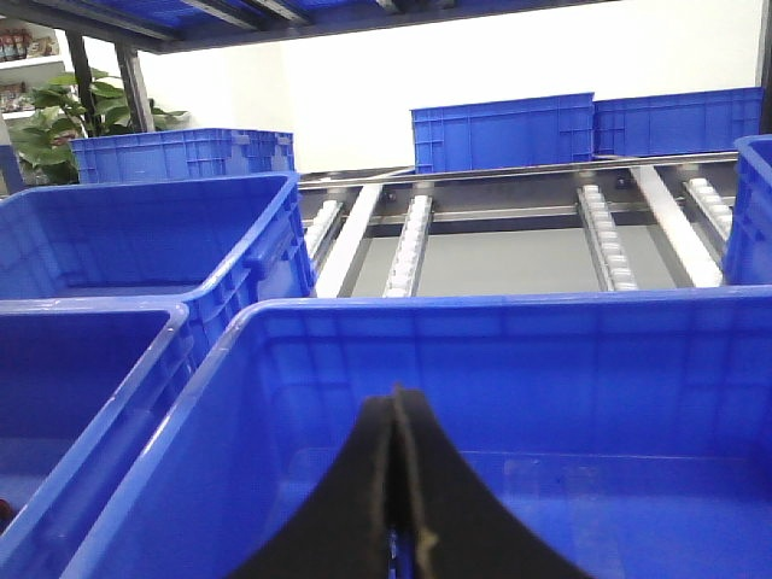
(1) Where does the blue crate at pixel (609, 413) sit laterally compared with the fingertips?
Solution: 18.0 centimetres to the right.
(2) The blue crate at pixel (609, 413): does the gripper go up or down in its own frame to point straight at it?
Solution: Down.
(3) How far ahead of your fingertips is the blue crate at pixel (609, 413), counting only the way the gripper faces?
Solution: 32.1 centimetres.
